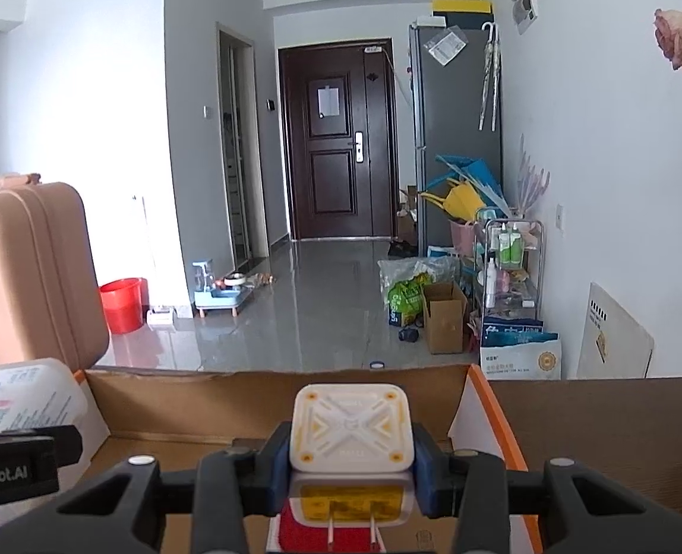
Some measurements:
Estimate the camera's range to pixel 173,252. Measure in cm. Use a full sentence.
Pixel 173,252 is at a depth of 267.3cm.
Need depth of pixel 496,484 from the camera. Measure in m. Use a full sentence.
In camera coordinates, pixel 496,484 has a depth of 0.075m.
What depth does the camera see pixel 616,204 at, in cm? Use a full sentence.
Pixel 616,204 is at a depth of 102.7cm.
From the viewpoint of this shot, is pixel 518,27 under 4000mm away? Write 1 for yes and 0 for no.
1
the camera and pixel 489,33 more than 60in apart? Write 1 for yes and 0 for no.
1
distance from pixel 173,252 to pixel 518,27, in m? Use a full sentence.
As the crow flies, pixel 173,252 to pixel 518,27 is 2.368m.
